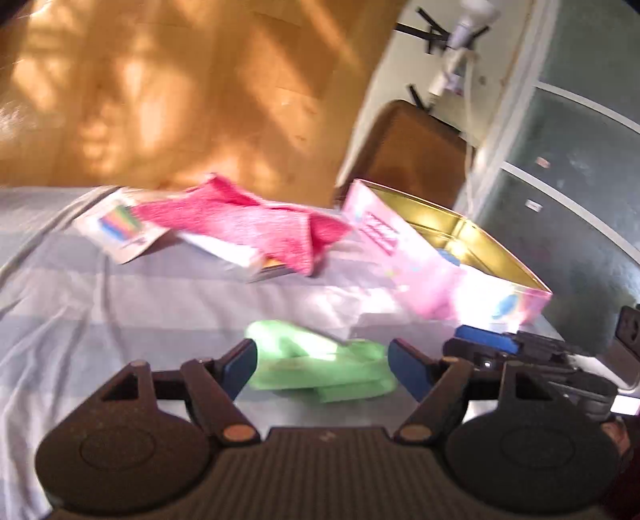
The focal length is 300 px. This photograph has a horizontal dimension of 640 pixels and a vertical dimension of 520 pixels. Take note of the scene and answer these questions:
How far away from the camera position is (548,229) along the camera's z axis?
0.576 m

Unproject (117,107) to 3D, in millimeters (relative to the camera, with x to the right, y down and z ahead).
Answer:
(-333, -264, 328)

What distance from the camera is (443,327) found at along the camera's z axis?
12.85 inches

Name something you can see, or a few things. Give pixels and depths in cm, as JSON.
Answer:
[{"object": "pink tin box", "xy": [420, 264], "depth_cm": 33.4}, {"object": "printed card", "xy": [116, 230], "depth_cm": 23.9}, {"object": "crumpled green cloth", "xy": [320, 366], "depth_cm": 19.2}, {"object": "pink-red towel", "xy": [256, 224], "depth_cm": 27.1}, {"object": "flat booklet", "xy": [240, 256], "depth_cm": 26.4}]

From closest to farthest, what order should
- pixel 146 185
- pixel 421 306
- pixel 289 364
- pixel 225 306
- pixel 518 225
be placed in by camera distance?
pixel 289 364 → pixel 225 306 → pixel 421 306 → pixel 146 185 → pixel 518 225

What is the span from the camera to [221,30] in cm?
32.5

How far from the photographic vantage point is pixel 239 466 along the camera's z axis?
47 millimetres

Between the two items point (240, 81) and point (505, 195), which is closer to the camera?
point (240, 81)

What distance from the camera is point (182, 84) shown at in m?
0.361

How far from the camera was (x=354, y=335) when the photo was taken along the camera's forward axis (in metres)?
0.260

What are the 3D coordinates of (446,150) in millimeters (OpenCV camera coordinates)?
(291, -303, 644)

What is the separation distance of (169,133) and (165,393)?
46.4 centimetres

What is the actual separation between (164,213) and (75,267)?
100 millimetres

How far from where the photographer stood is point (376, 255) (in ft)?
1.396

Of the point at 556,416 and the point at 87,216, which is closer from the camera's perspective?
the point at 556,416

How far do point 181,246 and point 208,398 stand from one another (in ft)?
0.803

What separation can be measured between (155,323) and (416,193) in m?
0.657

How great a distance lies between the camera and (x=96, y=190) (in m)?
0.303
